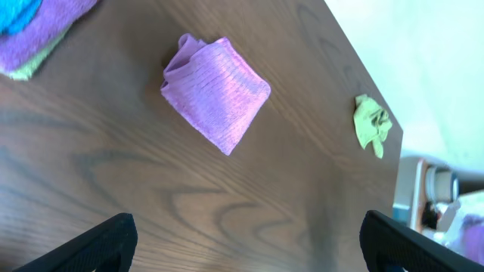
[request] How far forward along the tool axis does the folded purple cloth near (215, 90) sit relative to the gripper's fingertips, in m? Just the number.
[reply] 0.256
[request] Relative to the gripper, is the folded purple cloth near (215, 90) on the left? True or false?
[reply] true
